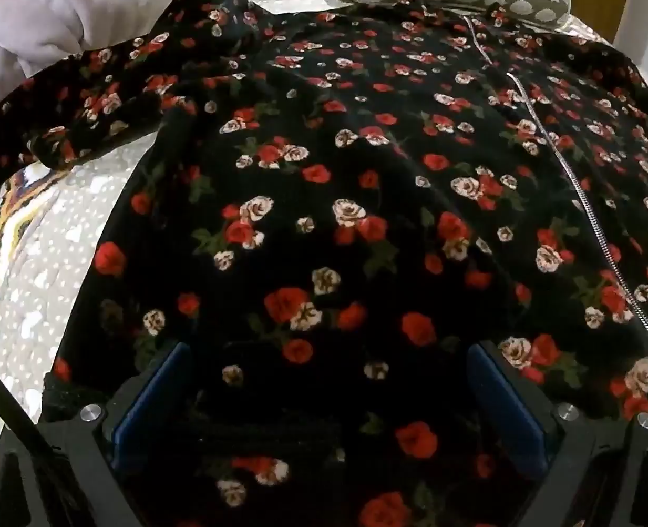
> Which one is more distant from the lens: the spot at pixel (74,269) or the spot at pixel (68,214)?
the spot at pixel (68,214)
> What's the distance to the spot at pixel (413,520) from the camera position? Roughly is fine.
The depth is 7 centimeters.
> Identify whichever of the spot at pixel (362,97) and the spot at pixel (451,0) lies farther from the camera.
I'd go with the spot at pixel (451,0).
